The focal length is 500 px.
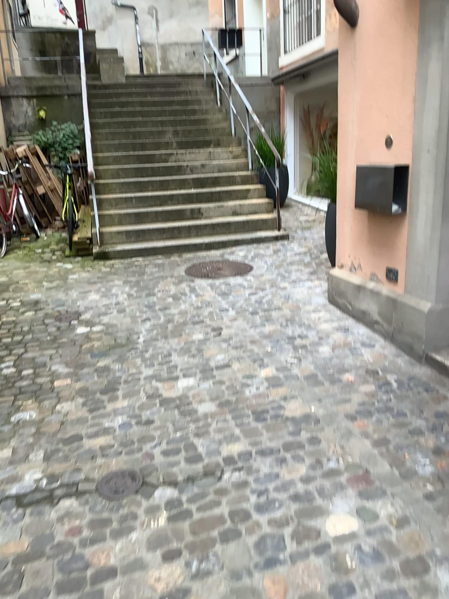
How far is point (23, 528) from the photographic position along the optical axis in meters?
1.92

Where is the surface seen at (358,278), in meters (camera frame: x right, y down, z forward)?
(0.96, -0.10, 3.56)

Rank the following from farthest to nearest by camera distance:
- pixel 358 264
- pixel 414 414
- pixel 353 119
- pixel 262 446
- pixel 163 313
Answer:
pixel 163 313 → pixel 358 264 → pixel 353 119 → pixel 414 414 → pixel 262 446

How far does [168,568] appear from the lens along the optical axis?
1712mm

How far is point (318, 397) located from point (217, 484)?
84 centimetres

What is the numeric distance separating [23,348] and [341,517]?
2.48 metres

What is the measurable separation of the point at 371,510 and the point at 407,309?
4.76 feet

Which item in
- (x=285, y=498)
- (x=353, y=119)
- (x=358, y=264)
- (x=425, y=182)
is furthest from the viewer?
(x=358, y=264)

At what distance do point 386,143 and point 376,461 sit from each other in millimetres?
1913

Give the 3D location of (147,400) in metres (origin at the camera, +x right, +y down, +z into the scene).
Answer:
(-0.42, 0.59, 2.76)

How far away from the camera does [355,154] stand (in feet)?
11.1

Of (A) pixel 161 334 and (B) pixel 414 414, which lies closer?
(B) pixel 414 414

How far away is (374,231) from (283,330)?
36.3 inches

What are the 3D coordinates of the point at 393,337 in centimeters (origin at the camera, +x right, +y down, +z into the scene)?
(111, 29, 327)

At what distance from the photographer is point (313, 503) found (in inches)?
78.0

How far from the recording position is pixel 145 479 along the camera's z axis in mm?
2146

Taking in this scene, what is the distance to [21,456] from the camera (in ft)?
7.73

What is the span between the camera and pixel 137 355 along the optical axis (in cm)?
329

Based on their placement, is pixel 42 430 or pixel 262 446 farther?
pixel 42 430

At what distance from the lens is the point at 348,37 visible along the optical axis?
3346 mm

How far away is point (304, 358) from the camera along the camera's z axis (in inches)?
124

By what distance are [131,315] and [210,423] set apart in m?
1.70
